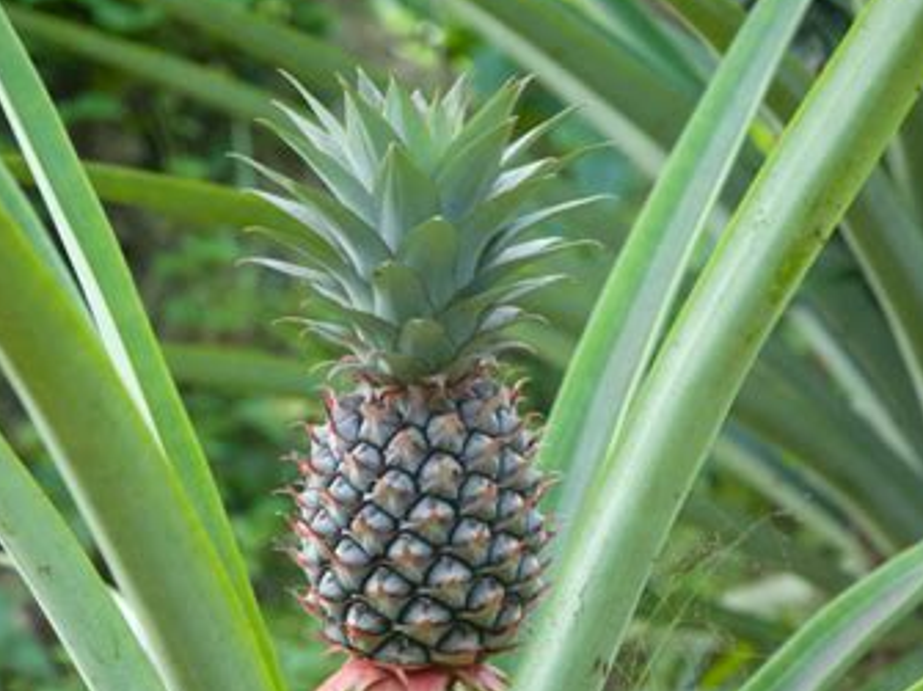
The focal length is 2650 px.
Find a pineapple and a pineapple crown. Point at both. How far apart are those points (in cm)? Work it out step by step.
Pineapple: at (417, 403), depth ≈ 122.0 cm
Pineapple crown: at (414, 224), depth ≈ 120.8 cm
Gap in the image plane ≈ 8.2 cm
Depth gap = 122.0 - 120.8 = 1.2 cm
Total distance = sqrt(gap in the image plane^2 + depth gap^2) = sqrt(8.2^2 + 1.2^2) = 8.3 cm
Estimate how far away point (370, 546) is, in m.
1.211
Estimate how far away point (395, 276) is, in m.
1.193
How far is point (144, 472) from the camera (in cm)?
100.3
